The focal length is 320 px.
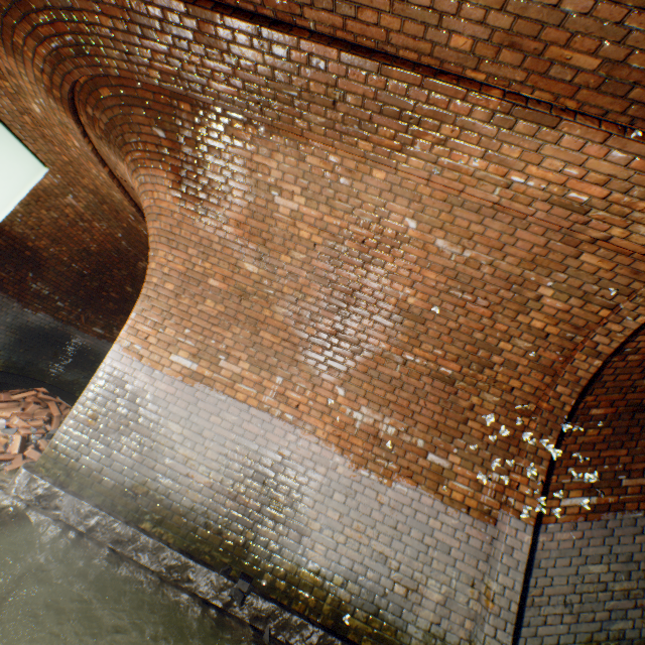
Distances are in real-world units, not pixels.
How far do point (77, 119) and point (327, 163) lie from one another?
148 inches

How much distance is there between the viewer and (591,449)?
12.7 ft

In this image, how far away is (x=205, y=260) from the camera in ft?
14.1

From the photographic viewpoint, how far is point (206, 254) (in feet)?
14.1

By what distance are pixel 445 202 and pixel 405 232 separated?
506 mm

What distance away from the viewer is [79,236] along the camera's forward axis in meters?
7.57

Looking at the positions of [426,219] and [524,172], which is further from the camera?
[426,219]

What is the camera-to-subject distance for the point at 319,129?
2.90 meters

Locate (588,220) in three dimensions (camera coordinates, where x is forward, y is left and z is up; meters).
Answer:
(2.62, -2.15, 0.83)

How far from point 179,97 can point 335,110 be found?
1829 mm

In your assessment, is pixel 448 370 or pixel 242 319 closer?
pixel 448 370

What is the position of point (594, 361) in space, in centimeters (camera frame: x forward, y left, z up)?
(347, -292, -42)

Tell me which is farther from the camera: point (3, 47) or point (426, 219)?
point (3, 47)

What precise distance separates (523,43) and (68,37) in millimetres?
4041

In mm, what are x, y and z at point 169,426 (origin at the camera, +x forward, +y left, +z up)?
(3936, 1863, -1273)

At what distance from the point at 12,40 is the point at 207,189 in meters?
2.45

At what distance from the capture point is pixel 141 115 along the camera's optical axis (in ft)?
12.2

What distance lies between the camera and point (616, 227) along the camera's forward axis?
2570 millimetres

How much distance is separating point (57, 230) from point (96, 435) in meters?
5.72

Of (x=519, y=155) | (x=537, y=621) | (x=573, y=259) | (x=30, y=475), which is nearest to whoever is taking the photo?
(x=519, y=155)

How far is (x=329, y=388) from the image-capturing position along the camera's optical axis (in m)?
4.06

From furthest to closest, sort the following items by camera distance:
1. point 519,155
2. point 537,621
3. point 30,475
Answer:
point 30,475 > point 537,621 > point 519,155

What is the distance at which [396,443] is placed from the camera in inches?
153
